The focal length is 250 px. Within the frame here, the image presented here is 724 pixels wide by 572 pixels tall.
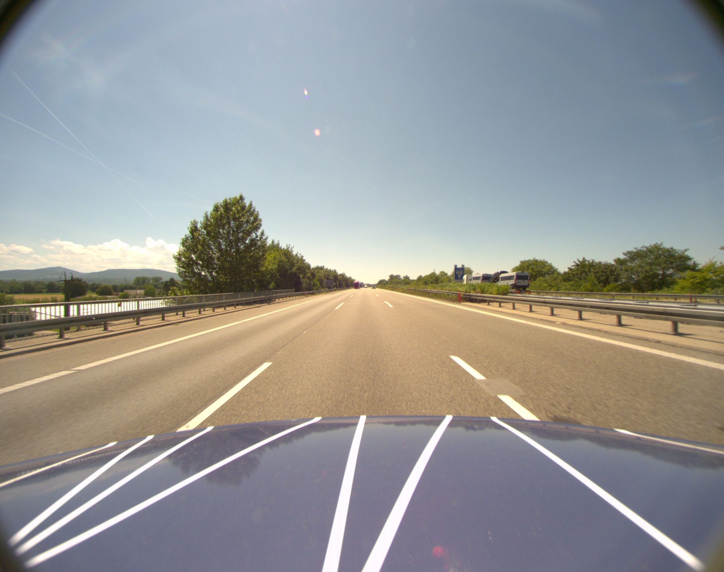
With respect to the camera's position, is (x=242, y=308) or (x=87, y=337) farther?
(x=242, y=308)

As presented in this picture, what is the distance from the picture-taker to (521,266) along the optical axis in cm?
5467

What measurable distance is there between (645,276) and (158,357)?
4580cm

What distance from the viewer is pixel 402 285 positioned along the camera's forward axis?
192 ft

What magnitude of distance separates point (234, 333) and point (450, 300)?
54.0 feet

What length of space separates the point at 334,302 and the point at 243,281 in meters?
10.0

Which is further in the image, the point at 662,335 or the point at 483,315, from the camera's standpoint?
the point at 483,315

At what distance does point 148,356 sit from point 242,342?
223 centimetres

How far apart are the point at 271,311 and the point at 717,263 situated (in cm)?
4065

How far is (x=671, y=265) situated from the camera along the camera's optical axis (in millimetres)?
29654

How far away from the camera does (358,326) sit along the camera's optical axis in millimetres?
10032

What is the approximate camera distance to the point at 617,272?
32.7 m

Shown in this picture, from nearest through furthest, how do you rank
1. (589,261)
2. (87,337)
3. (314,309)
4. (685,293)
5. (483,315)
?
(87,337) → (483,315) → (314,309) → (685,293) → (589,261)

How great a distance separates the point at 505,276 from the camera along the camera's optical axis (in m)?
37.5

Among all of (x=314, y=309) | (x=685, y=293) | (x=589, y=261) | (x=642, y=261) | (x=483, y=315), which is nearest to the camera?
(x=483, y=315)

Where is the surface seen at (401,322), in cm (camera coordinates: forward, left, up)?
(1084, -163, -143)

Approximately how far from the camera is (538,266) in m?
52.8

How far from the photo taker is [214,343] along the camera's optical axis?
26.0 ft

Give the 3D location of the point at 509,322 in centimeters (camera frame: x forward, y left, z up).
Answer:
(1001, -575, -131)

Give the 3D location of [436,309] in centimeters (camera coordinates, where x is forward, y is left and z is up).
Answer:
(1547, -443, -127)

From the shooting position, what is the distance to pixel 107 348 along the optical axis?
7522 millimetres

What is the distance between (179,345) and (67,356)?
2513 mm
